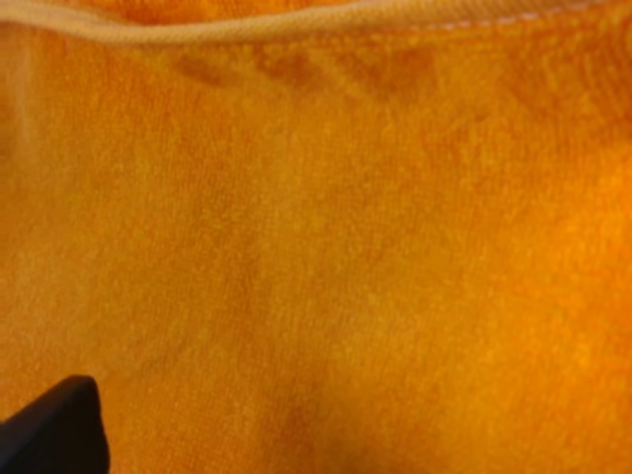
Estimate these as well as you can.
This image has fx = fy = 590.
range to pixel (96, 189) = 0.169 m
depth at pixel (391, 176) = 0.132 m
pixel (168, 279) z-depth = 0.157 m
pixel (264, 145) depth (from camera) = 0.147 m
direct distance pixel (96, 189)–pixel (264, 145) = 0.055 m
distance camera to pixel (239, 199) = 0.149 m
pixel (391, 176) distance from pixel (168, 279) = 0.065 m
